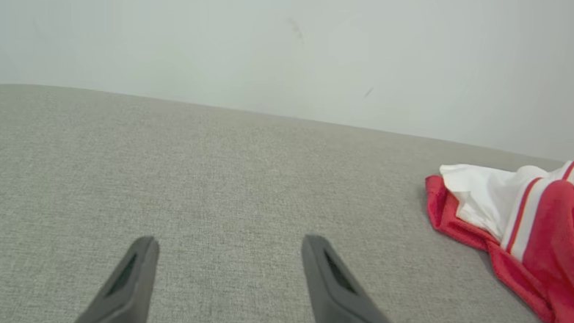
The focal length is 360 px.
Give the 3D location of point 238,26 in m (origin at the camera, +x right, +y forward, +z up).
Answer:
(-0.081, 0.608, 0.221)

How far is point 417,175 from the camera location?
0.370 meters

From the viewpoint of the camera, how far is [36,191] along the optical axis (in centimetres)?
22.2

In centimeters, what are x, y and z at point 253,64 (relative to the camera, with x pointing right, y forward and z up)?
(-6.0, 64.5, 16.8)

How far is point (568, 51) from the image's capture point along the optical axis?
29.58 inches

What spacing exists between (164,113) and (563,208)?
0.345 meters

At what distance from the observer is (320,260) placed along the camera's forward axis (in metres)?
0.091

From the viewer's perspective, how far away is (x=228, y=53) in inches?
24.62

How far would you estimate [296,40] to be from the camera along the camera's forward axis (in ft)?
2.093

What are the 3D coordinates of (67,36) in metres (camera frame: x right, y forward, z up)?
(-0.363, 0.562, 0.212)

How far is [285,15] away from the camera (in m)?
0.615

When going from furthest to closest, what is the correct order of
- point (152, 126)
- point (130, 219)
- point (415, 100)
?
point (415, 100), point (152, 126), point (130, 219)

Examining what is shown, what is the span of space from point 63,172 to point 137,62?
409mm

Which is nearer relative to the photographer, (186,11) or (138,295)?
(138,295)

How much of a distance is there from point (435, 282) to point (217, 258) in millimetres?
142

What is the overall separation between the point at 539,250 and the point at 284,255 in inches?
6.55

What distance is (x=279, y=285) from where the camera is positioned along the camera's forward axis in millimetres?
206

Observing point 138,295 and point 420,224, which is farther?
point 420,224

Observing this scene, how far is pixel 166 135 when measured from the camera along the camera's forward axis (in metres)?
0.335

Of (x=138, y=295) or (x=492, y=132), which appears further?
(x=492, y=132)

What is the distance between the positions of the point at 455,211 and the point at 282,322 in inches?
6.82

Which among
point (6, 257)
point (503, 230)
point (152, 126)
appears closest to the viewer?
point (6, 257)

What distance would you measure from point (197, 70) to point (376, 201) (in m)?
0.436
